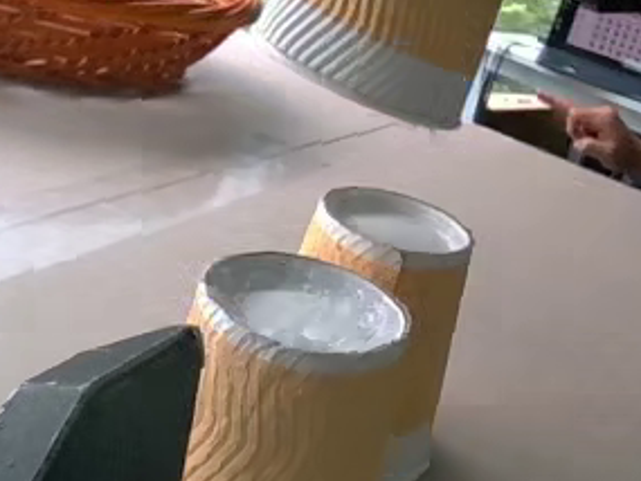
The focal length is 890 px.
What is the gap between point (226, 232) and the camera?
1.497ft

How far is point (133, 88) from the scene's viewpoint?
0.621m

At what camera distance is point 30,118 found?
1.724ft

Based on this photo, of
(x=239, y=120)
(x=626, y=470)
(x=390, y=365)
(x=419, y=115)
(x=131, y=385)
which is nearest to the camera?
(x=131, y=385)

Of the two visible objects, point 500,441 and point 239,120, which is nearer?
point 500,441

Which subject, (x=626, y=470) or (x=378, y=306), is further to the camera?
(x=626, y=470)

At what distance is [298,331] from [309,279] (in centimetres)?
2.3

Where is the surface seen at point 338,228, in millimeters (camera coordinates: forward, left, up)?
(274, -6, 3)

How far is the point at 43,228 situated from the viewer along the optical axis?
1.347 ft

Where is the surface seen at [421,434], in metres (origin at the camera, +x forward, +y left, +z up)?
(0.297, -0.034, -0.066)

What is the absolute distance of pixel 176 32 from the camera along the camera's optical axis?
0.580 m

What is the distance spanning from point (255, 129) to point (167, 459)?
1.752 feet

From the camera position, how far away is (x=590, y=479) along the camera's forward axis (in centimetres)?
33.3

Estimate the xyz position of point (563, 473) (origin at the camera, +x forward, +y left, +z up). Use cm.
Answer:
(33.2, -9.4, -9.0)

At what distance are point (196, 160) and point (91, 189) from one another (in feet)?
0.285

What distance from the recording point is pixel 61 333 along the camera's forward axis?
13.21 inches

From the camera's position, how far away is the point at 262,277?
23.8cm

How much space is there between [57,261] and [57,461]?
1.077ft

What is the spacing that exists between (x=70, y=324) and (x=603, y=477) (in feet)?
0.697

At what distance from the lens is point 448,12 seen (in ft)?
0.959

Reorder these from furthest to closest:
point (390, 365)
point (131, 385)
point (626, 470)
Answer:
point (626, 470) → point (390, 365) → point (131, 385)

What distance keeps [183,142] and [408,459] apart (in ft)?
1.022

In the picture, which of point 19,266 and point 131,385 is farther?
point 19,266
